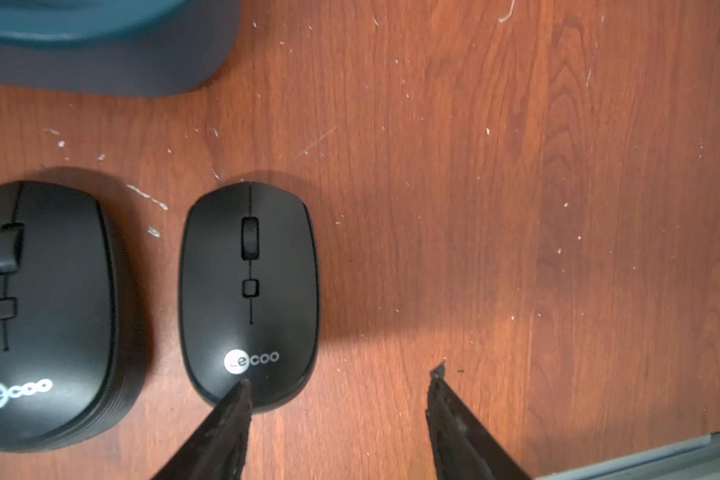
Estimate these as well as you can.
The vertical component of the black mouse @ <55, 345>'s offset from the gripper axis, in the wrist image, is 0.6 inches up.
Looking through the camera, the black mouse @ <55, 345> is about 3.7 inches away.
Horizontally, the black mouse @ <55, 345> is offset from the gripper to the left.
